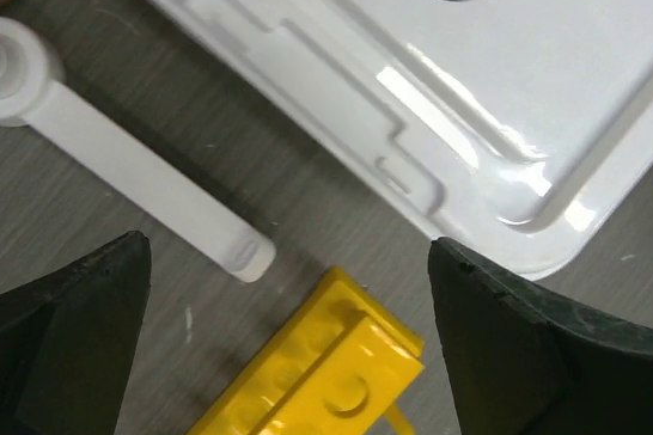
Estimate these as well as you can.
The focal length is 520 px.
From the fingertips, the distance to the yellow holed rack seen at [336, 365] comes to five inches.
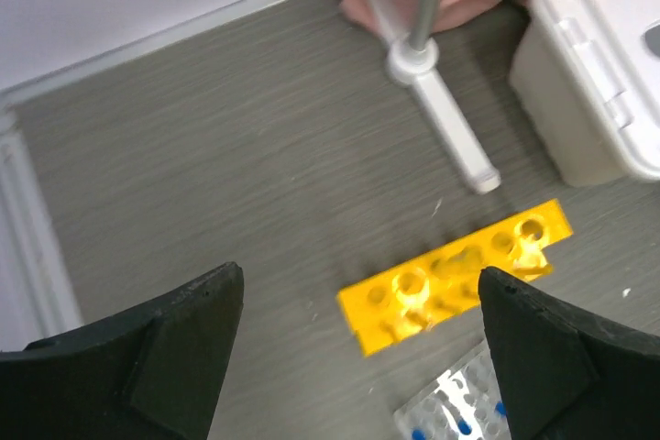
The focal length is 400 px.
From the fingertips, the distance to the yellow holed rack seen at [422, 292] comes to nine inches.
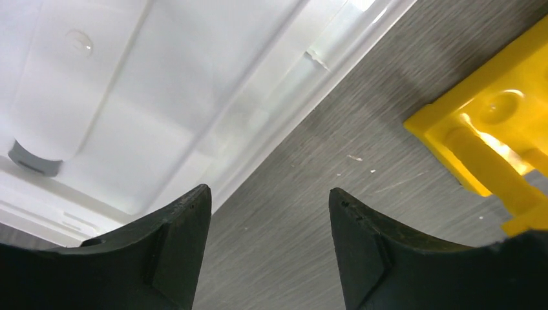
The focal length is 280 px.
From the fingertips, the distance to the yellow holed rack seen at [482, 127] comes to five inches.
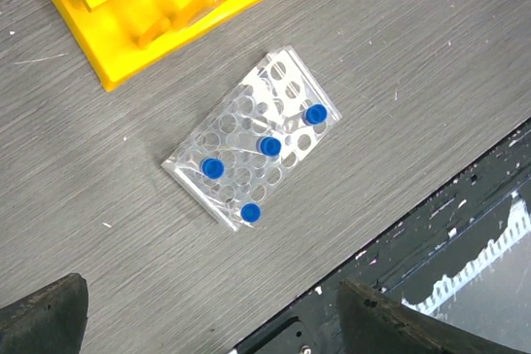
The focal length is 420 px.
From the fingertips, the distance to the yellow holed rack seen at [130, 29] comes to nine inches.
